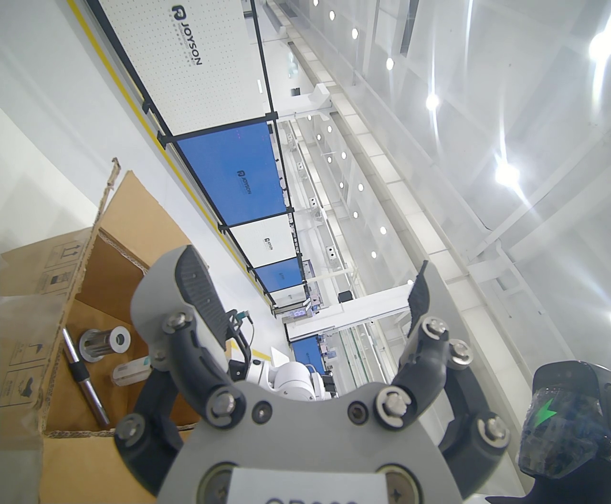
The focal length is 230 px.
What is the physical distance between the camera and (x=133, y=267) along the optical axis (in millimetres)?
361

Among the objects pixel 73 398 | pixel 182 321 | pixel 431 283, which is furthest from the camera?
pixel 73 398

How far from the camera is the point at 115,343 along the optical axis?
0.365 metres

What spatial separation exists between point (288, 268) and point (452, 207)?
392.9cm

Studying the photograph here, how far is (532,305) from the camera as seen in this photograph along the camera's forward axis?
3.973 m

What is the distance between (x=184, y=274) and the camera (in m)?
0.091

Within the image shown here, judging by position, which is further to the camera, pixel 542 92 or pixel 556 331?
pixel 556 331

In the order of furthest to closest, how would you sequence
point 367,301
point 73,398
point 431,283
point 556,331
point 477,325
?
1. point 367,301
2. point 477,325
3. point 556,331
4. point 73,398
5. point 431,283

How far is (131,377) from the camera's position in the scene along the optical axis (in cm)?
39.4

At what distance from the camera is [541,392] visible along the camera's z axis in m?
0.395

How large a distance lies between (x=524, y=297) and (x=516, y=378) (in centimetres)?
163.9

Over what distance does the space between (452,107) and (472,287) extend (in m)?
3.832

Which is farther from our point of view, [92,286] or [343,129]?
[343,129]

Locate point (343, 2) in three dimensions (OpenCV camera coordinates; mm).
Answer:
(914, -7169, 6025)

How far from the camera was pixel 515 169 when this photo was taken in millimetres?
3621

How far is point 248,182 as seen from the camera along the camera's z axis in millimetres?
2863

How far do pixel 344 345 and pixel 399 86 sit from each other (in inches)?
294.09

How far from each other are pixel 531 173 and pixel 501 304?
2.698m

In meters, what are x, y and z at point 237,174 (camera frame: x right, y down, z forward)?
(-0.892, -0.942, 2.741)

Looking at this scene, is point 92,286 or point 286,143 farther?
point 286,143

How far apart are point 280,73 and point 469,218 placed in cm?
793.4

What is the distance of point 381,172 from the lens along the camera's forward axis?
6469 millimetres

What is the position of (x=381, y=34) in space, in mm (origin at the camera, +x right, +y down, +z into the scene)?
(1691, -5338, 5249)
